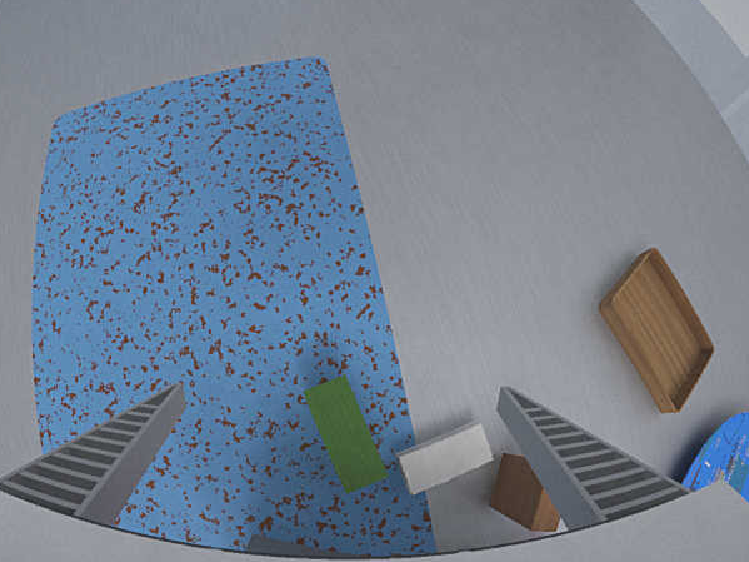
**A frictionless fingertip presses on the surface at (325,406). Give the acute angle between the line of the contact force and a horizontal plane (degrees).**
90 deg

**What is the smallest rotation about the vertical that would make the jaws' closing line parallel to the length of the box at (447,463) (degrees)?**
19 deg

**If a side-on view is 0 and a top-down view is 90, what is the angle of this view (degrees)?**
73 deg

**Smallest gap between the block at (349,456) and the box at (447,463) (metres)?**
0.011 m

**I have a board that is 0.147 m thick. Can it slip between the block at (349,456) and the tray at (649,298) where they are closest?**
Yes

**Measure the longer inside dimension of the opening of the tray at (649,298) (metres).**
0.119 m

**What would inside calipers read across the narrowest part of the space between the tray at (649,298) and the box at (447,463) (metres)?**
0.141 m

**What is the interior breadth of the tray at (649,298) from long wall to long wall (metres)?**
0.082 m

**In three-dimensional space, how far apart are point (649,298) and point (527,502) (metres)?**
0.219 m

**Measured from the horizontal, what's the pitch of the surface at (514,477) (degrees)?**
90 deg

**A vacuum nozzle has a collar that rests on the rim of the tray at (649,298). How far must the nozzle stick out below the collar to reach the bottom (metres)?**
0.017 m

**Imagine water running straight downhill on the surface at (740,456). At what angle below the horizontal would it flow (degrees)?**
0 deg

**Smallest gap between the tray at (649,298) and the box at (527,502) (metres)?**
0.125 m

